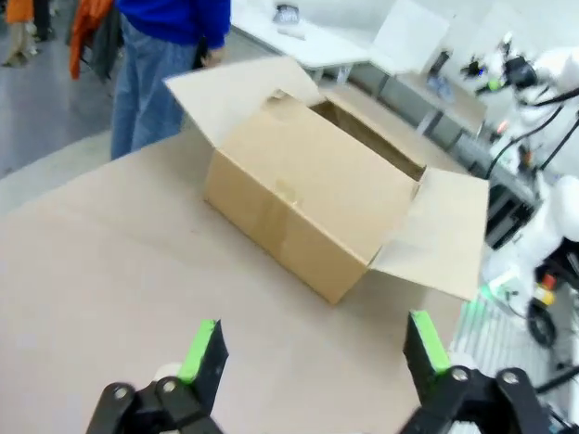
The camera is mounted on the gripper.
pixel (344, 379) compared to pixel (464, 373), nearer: pixel (464, 373)
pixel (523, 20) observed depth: 2022mm
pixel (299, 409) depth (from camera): 344mm
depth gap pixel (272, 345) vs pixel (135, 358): 71mm
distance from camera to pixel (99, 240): 387mm
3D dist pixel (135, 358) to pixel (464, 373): 335mm
